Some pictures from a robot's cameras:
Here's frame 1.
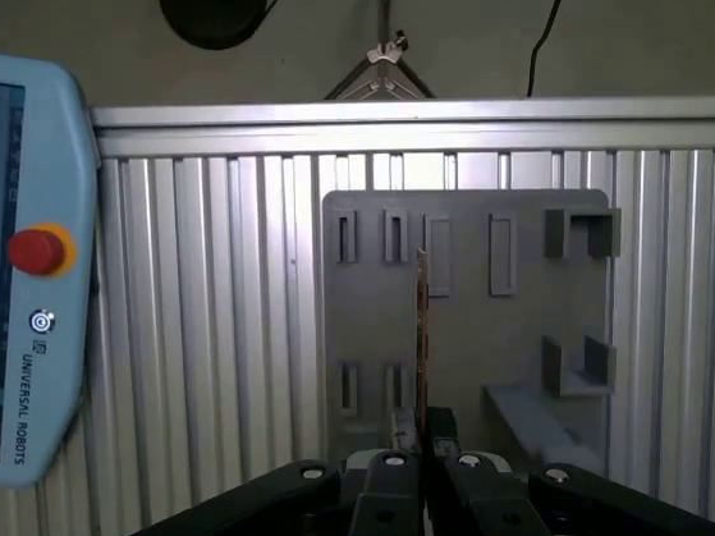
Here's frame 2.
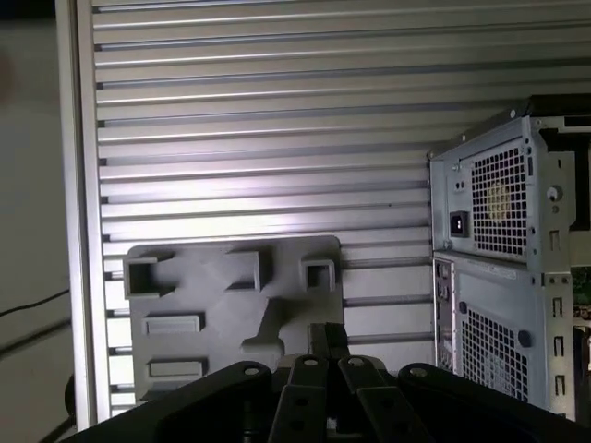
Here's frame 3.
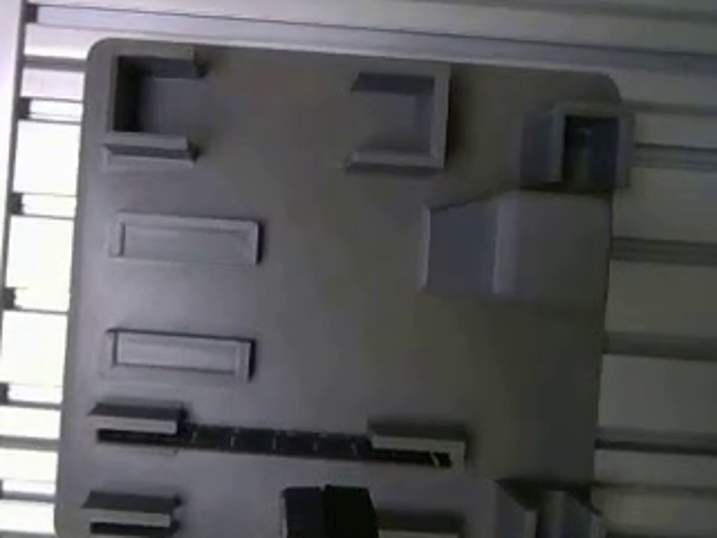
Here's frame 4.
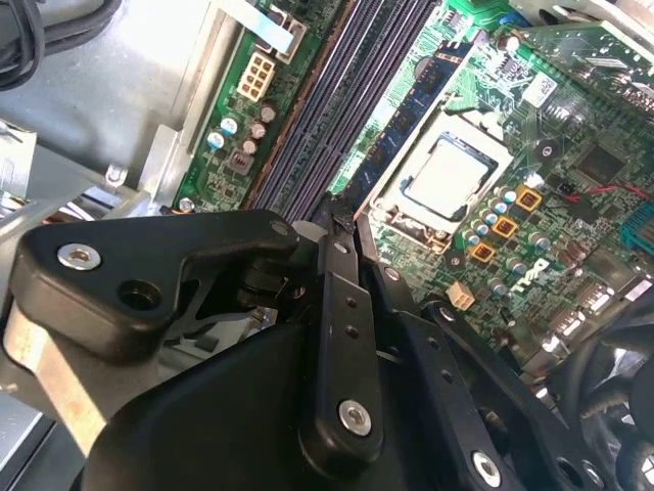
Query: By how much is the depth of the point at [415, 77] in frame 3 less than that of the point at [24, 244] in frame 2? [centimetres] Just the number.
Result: 84.9
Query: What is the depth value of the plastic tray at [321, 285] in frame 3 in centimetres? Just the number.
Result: 35.8
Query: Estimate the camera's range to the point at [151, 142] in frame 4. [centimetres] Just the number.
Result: 21.9
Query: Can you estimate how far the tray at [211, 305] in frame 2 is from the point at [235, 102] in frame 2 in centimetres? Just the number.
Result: 20.8
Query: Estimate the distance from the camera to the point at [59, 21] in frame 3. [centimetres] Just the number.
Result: 35.5
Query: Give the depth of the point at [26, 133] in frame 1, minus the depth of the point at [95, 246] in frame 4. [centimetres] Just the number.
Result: 26.5
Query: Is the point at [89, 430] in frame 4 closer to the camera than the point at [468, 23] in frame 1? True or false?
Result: true
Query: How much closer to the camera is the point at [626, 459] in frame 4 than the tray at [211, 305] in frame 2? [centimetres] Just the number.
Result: 20.3
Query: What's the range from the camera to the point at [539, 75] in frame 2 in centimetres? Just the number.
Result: 36.9
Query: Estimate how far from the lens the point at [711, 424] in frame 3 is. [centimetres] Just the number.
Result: 38.6
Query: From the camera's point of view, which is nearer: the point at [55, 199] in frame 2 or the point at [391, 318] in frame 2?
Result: point at [391, 318] in frame 2
